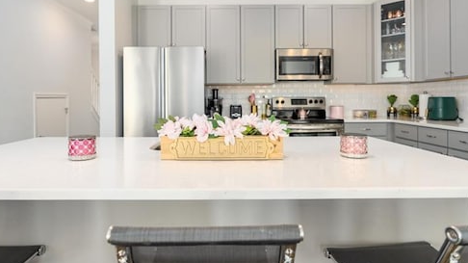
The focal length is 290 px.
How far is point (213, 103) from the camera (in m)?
3.75
